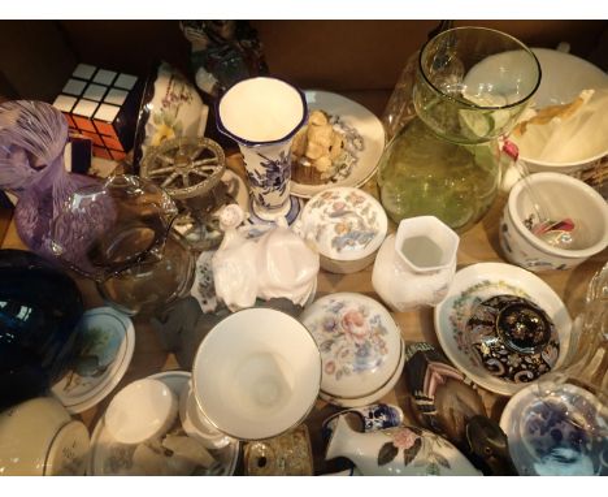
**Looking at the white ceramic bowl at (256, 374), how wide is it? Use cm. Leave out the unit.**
8.5

